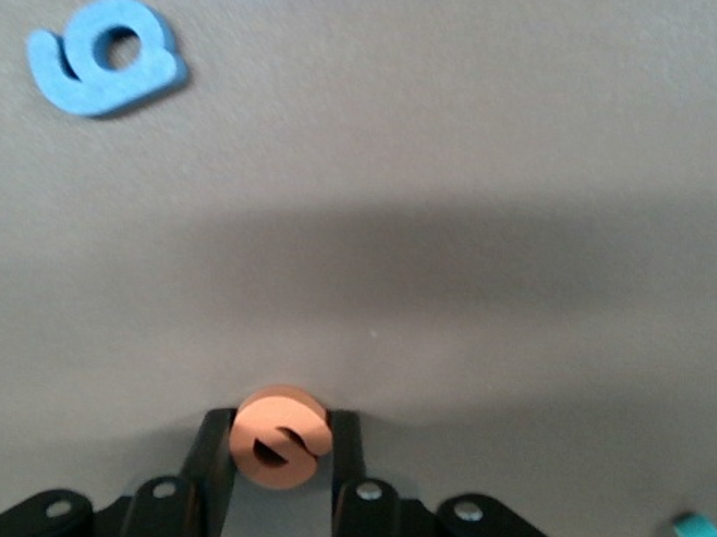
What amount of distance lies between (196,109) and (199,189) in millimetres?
20

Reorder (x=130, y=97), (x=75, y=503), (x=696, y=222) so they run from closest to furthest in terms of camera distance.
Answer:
(x=75, y=503), (x=130, y=97), (x=696, y=222)

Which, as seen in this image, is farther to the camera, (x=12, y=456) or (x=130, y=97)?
(x=12, y=456)

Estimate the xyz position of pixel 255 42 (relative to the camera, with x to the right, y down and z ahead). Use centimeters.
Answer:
(-2.6, -5.7, 14.1)

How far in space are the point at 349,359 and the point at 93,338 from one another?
69 mm

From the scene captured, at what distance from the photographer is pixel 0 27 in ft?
0.445

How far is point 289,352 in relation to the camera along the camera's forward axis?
0.156m

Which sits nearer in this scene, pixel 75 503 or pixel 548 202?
pixel 75 503

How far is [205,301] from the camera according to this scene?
0.499 feet

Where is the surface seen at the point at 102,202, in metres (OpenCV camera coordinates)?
(-0.067, -0.017, 0.146)

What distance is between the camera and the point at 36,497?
111 mm

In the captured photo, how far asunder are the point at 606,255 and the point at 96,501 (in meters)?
0.155

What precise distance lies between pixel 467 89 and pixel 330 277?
6.0 centimetres

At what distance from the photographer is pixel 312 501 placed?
0.165 meters

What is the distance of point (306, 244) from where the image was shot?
5.94 inches

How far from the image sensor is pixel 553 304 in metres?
0.158

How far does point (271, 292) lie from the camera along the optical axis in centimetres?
15.3

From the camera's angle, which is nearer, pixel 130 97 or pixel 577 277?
pixel 130 97

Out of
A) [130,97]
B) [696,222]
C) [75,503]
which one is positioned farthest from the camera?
[696,222]

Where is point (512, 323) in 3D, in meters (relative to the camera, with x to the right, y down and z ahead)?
(0.041, 0.015, 0.158)

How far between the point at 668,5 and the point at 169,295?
14.7 centimetres

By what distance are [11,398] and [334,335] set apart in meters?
0.090

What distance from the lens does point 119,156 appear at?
5.65 inches
